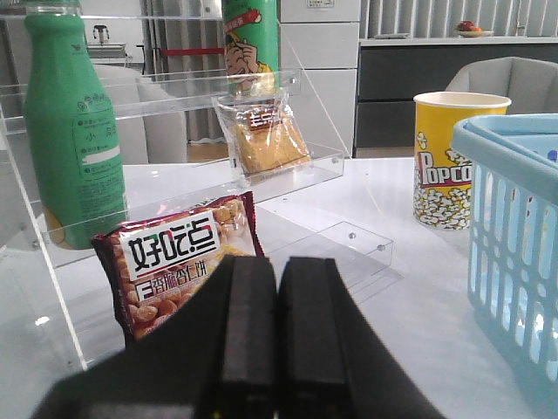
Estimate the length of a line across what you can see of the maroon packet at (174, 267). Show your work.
Actual span: about 13.4 cm
Edge pixels: (111, 288), (258, 242)
Span in pixels = sqrt((258 - 111)^2 + (288 - 242)^2) = 154 px
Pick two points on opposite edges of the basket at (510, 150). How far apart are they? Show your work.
Actual span: about 21.5 cm
Edge pixels: (504, 115), (504, 354)
Span in pixels = 354 - 115 = 239 px
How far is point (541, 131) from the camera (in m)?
0.41
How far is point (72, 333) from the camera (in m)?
0.30
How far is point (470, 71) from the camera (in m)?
1.69
